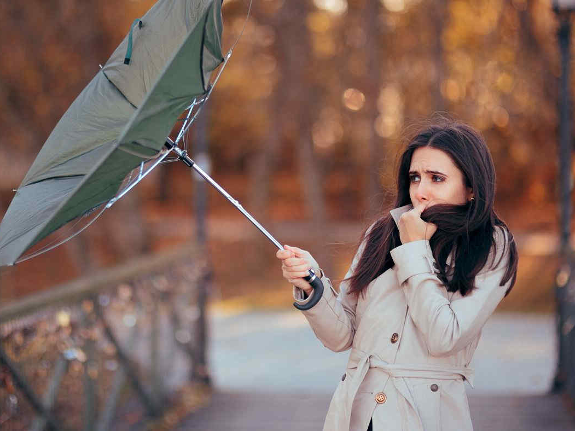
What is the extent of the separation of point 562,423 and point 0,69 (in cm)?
1112

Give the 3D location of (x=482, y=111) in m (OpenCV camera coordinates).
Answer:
(3.96, -2.12, 18.10)

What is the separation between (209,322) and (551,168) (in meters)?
13.5

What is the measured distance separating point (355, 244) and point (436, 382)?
21.4 inches

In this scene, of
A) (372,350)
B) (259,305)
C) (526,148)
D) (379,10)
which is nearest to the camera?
(372,350)

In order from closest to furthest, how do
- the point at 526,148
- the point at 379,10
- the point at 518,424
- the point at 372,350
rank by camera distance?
the point at 372,350 < the point at 518,424 < the point at 379,10 < the point at 526,148

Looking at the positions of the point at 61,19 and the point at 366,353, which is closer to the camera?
the point at 366,353

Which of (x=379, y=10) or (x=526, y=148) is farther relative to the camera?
(x=526, y=148)

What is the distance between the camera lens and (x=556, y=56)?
14.4 meters

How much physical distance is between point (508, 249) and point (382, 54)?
53.4 ft

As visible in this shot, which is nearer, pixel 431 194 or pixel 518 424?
pixel 431 194

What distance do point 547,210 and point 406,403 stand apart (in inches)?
882

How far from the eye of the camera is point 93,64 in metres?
13.5

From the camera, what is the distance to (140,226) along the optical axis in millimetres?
16009

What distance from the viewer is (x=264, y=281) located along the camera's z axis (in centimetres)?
1701

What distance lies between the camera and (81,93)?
271 centimetres

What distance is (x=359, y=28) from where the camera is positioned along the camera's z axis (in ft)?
58.5

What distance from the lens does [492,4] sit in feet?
52.9

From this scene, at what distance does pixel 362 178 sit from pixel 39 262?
9.74 meters

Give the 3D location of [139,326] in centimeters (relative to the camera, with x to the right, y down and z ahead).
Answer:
(-93, 70, 556)

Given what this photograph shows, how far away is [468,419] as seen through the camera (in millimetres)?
2511

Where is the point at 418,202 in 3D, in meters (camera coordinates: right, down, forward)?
(0.38, -0.04, 2.56)

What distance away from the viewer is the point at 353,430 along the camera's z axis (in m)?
2.52
